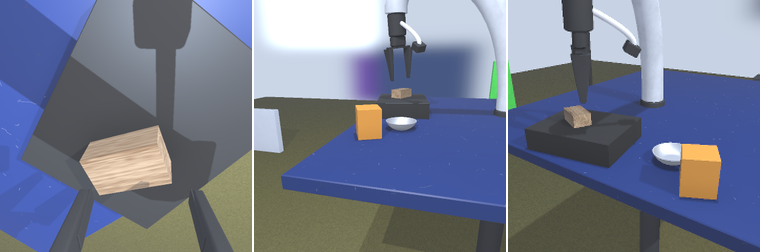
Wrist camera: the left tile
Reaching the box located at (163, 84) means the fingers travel 2 centimetres to the right, 6 centimetres up and 7 centimetres forward.
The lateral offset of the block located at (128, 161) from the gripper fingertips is 1 centimetre to the left.
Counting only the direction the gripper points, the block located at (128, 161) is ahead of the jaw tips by 4 centimetres.
